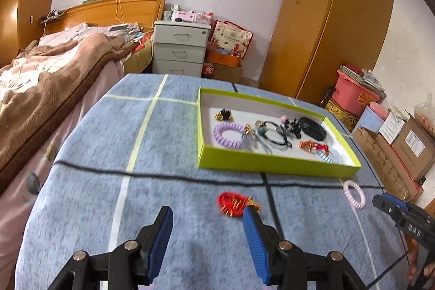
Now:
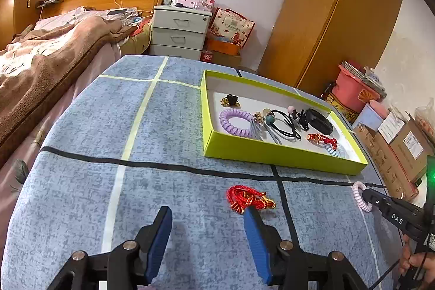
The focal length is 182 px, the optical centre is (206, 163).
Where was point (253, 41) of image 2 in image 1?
[253, 51]
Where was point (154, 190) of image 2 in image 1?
[154, 197]
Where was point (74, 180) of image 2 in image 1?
[85, 189]
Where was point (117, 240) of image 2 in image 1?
[122, 240]
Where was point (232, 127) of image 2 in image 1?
[224, 140]
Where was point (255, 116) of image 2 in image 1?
[246, 129]
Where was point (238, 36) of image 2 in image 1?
[238, 48]
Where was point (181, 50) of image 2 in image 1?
[183, 64]
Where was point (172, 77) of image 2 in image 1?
[170, 95]
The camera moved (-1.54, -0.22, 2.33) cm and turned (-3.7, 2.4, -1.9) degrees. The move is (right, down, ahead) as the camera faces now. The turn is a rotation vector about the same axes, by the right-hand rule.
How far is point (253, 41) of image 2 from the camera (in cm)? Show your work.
Match in image 1: (253, 51)
Lens distortion: too large to triangulate
Depth ≈ 142.4 cm
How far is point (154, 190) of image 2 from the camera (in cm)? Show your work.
Match in image 1: (154, 197)
Lens distortion: small
Corrected for the turn = (154, 197) rotated by (3.7, -2.4, 1.9) degrees = (145, 183)
Parallax in x = 145 - 154 = -9 px, too small to triangulate
Depth ≈ 14.5 cm
